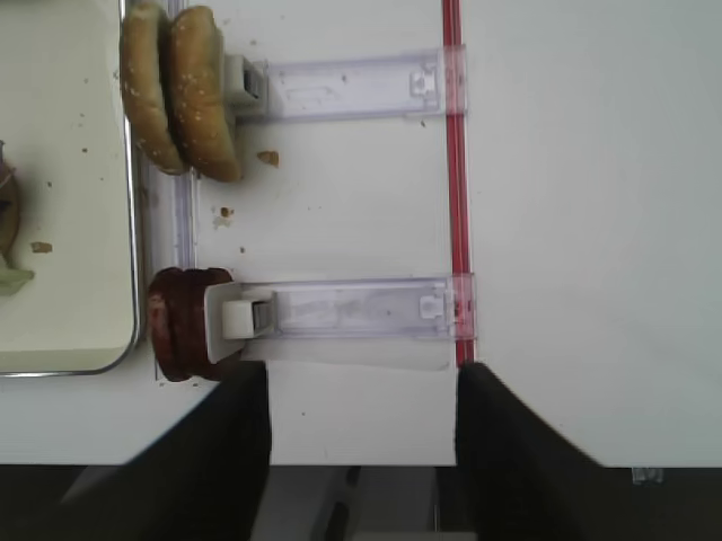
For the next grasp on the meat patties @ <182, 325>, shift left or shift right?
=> left
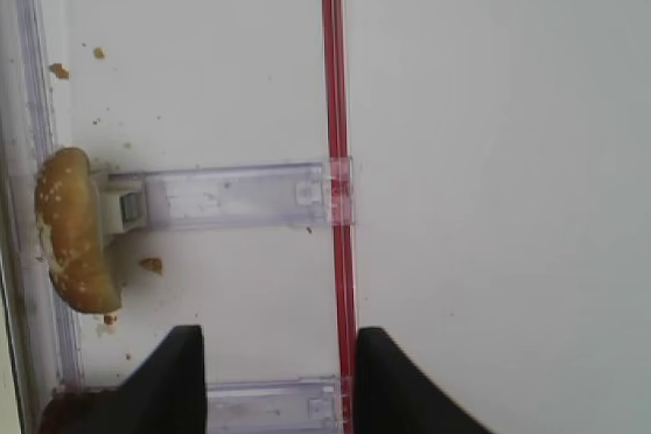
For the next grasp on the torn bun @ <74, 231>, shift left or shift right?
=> left
